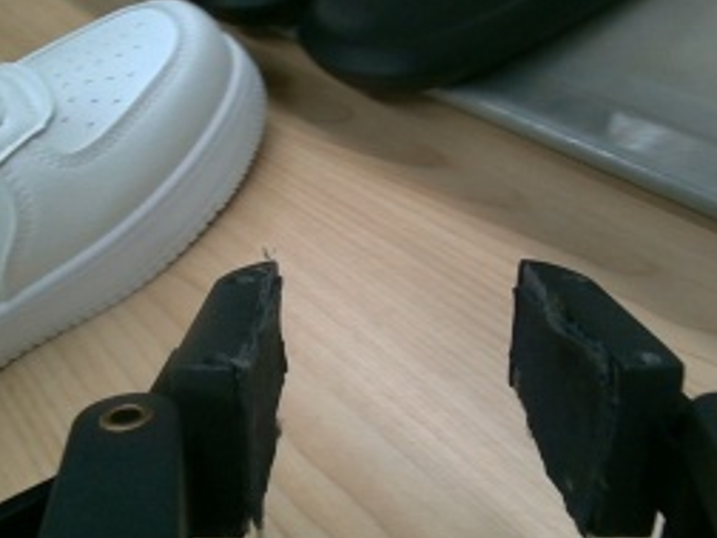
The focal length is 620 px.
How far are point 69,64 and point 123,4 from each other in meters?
0.167

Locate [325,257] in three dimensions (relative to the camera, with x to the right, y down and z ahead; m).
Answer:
(-0.012, -0.004, 0.223)

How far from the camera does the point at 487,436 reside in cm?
17.6

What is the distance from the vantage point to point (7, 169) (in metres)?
0.186

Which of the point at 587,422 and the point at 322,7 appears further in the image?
the point at 322,7

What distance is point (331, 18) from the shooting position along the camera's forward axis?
9.49 inches

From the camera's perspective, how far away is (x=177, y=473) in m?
0.061

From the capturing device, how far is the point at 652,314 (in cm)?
18.6

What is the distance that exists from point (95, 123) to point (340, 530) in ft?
0.486

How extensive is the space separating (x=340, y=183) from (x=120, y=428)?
0.183 meters

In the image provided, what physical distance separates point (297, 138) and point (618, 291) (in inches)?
5.57

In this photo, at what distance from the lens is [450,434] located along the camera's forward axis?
17.8 centimetres

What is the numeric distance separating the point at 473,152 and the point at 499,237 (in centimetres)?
4.2

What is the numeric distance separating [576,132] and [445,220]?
0.186ft

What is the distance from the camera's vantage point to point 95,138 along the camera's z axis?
0.199m

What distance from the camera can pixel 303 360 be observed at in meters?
0.202

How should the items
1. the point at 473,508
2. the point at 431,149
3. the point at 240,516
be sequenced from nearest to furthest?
the point at 240,516
the point at 473,508
the point at 431,149

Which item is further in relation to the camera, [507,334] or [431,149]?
[431,149]

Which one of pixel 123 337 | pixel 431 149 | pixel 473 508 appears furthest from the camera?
pixel 431 149

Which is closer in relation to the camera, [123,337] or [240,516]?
[240,516]

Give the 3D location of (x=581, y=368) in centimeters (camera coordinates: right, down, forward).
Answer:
(2.8, 1.2, 7.7)

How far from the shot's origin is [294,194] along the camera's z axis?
24.4 cm

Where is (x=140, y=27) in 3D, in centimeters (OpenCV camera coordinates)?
(-8.0, -8.9, 22.8)
